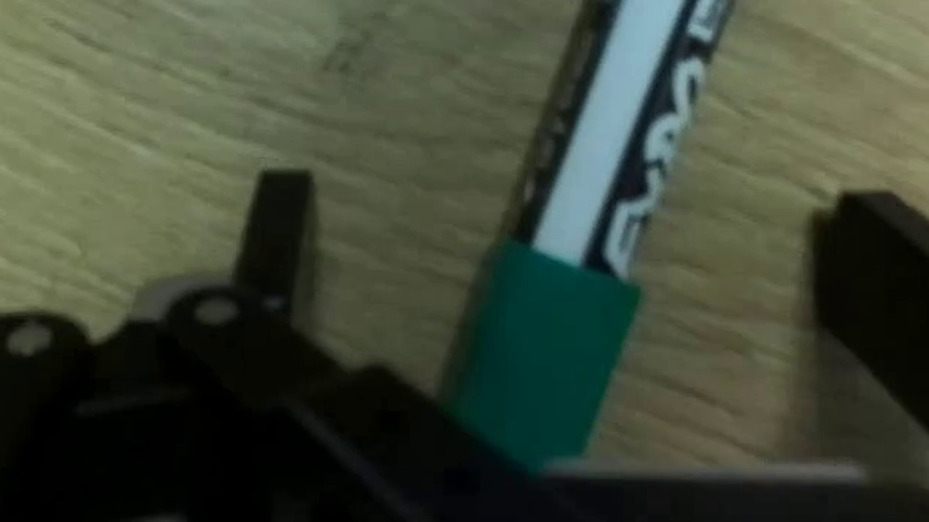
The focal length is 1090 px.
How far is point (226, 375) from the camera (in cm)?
10.8
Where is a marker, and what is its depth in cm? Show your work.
Position in the image: (552, 306)
Edge pixels: (562, 66), (693, 114)
Size in pixels = sqrt((693 - 562)**2 + (114 - 66)**2) = 140 px
Physical size ~ 1.8 cm
Depth = focal length * physical size / size in pixels = 1090 * 1.8 / 140 = 14.0 cm
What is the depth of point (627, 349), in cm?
15.8
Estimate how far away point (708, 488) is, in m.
0.095
